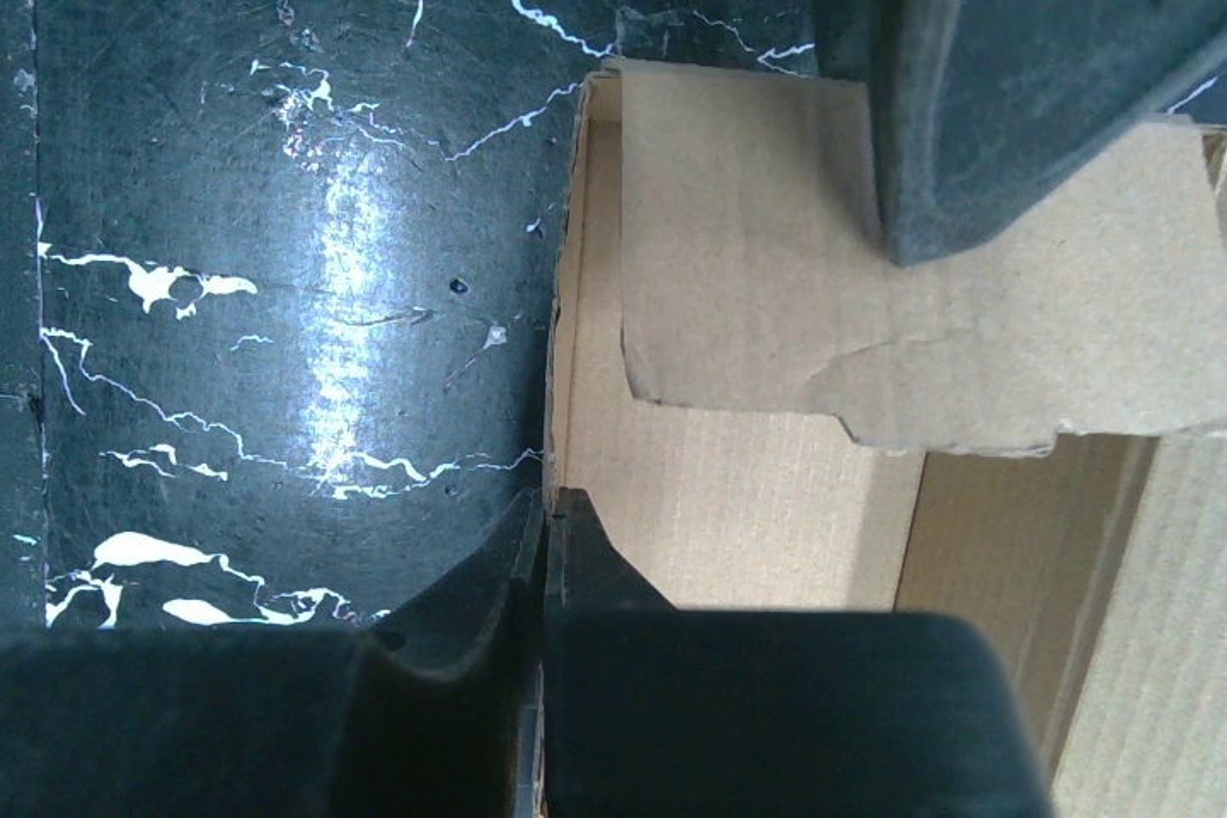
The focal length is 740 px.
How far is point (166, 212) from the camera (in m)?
0.15
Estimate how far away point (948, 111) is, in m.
0.07
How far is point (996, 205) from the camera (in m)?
0.09
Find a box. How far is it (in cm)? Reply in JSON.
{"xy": [774, 365], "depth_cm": 9.1}
